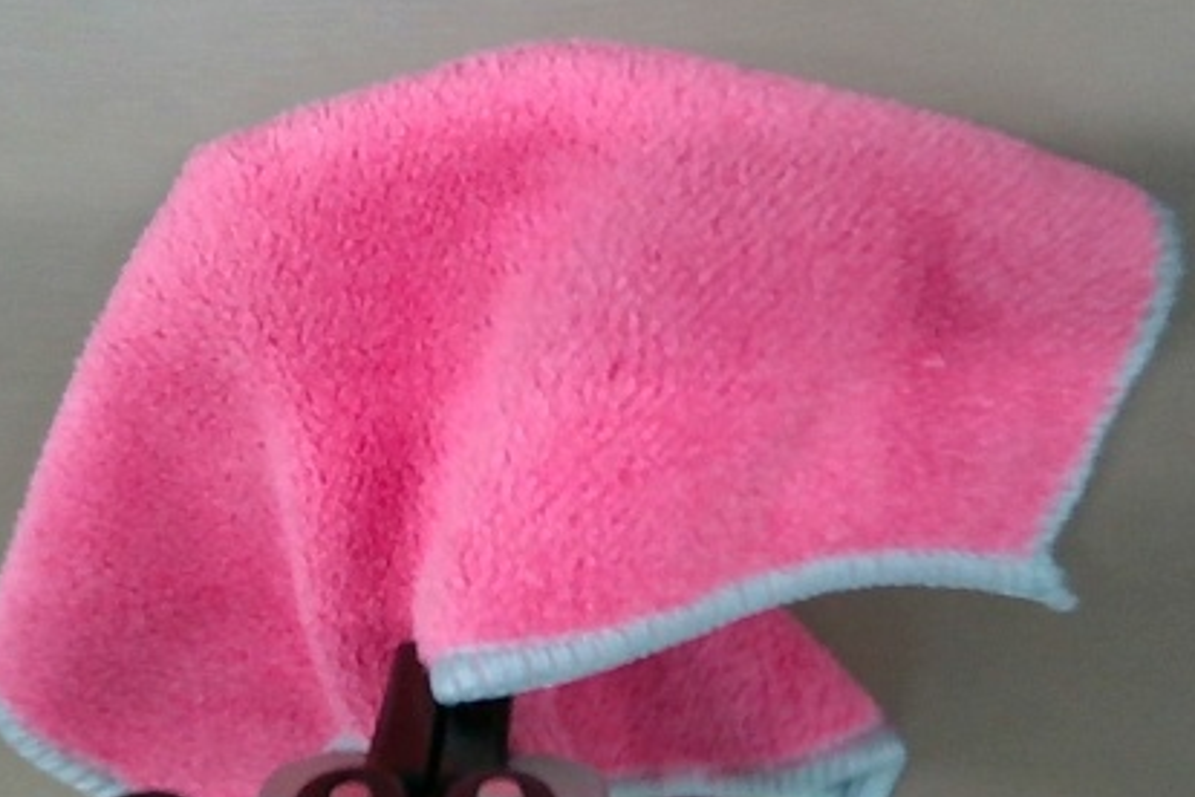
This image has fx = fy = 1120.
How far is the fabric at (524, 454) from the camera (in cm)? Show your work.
Physical size ≈ 14.2 cm
Edge pixels: (88, 348), (1063, 587)
Size in the image = √((1063 - 88)² + (587 - 348)²) = 1004 px
Distance from the camera = focal length × physical size / size in the image = 1120 × 14.2 / 1004 = 15.8 cm
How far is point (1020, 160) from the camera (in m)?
0.153
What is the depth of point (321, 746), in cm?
16.2
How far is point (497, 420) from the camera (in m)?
0.148
